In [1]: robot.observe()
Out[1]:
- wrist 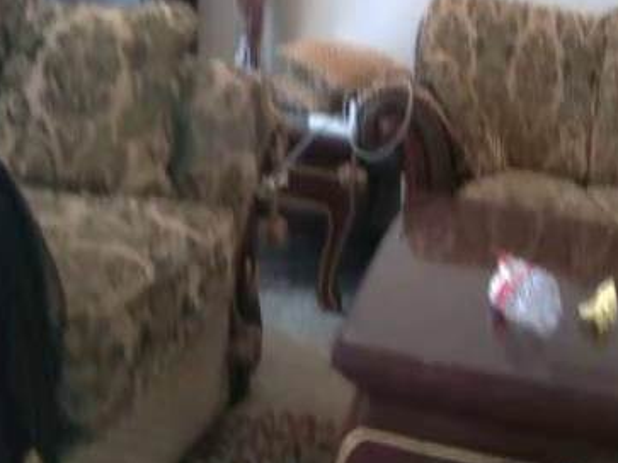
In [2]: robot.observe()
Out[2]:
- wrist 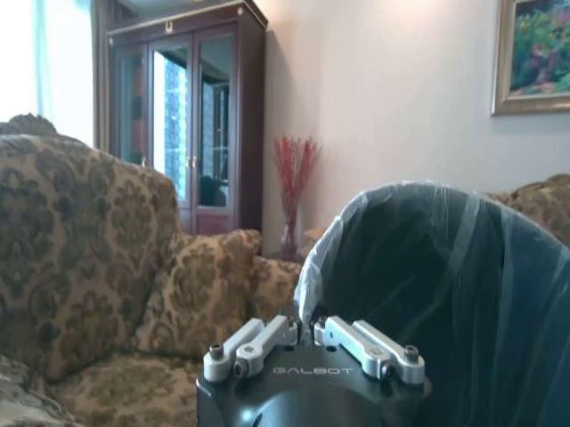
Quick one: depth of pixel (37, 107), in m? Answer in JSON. {"value_m": 2.46}
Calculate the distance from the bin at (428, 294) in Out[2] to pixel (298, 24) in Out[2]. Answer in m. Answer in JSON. {"value_m": 2.67}
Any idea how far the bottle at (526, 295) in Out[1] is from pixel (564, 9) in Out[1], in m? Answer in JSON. {"value_m": 2.13}
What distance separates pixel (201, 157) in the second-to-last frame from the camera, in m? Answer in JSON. {"value_m": 1.42}
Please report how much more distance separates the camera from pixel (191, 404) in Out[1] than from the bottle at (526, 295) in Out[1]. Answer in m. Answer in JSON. {"value_m": 0.61}
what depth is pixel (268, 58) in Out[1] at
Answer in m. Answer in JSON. {"value_m": 2.88}
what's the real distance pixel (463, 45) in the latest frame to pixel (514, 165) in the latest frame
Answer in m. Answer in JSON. {"value_m": 0.74}
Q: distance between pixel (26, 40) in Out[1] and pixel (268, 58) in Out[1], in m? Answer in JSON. {"value_m": 1.52}
